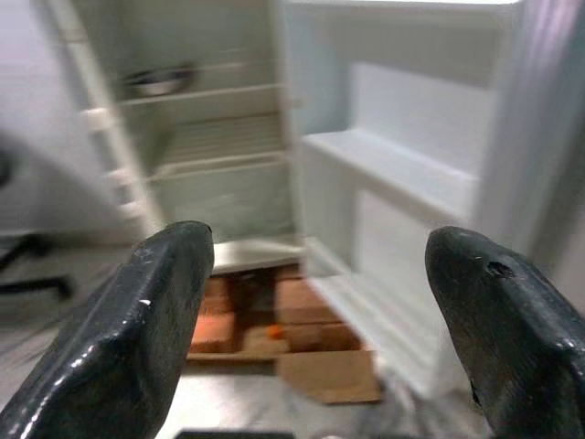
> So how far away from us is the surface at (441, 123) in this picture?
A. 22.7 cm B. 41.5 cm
B
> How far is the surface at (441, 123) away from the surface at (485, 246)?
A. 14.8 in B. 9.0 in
A
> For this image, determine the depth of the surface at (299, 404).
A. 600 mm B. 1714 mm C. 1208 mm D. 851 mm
D
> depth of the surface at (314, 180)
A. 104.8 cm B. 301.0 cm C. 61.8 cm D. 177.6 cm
C
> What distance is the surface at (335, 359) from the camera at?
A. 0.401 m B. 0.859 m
B
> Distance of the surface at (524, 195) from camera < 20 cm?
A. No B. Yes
A
